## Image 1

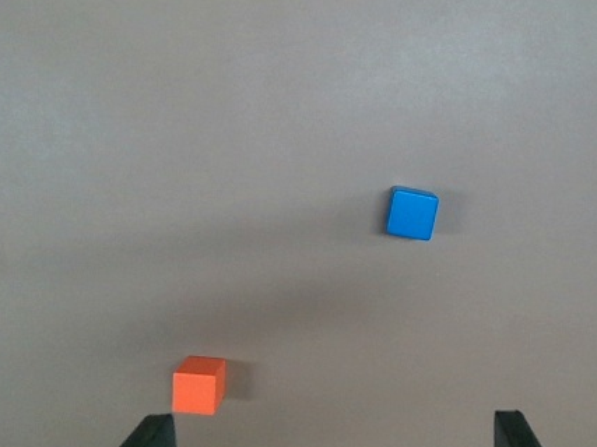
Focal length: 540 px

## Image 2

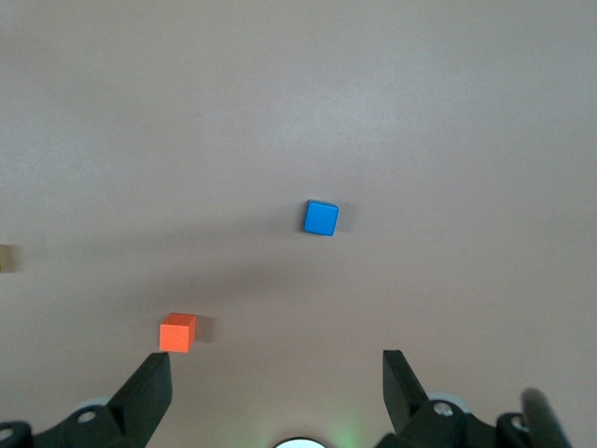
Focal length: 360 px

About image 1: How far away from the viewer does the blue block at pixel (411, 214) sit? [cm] The camera is 59.4 cm from the blue block at pixel (411, 214).
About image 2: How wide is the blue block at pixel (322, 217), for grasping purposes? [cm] About 5.5 cm across.
